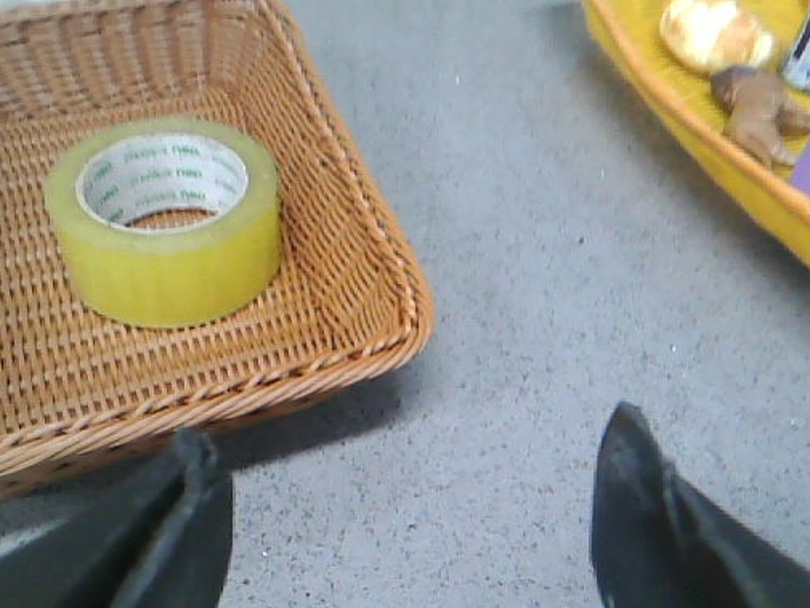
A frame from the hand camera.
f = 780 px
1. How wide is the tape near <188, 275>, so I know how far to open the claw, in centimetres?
10.3 centimetres
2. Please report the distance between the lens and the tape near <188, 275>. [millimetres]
373 millimetres
